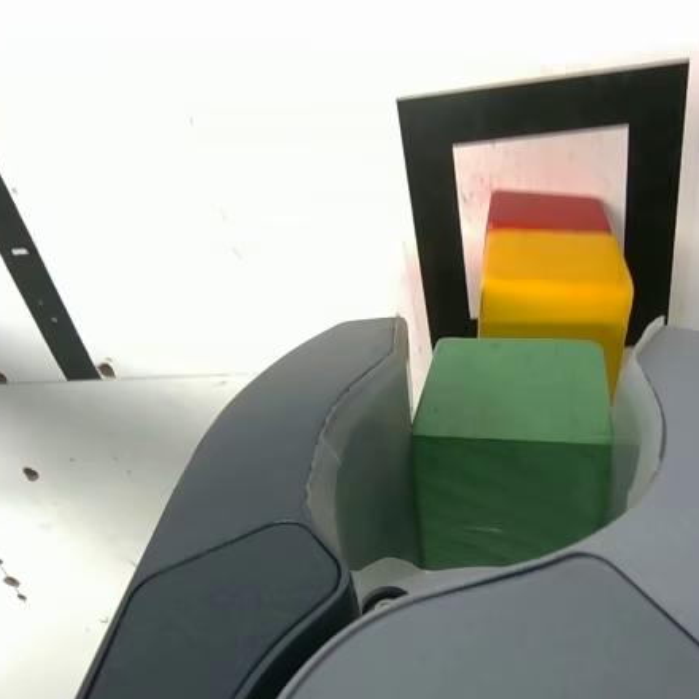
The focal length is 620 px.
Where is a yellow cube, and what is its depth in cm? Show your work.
Location: (552, 285)
Edge pixels: (481, 301), (628, 315)
Apparent span = √((628 - 481)² + (315 - 301)²) = 148 px
Real span ≈ 3.8 cm
Depth = focal length · real span / apparent span = 620 · 3.8 / 148 = 15.9 cm
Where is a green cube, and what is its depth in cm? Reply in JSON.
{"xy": [493, 493], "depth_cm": 11.6}
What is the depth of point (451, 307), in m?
0.260
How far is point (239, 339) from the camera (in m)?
0.285
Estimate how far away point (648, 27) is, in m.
0.196
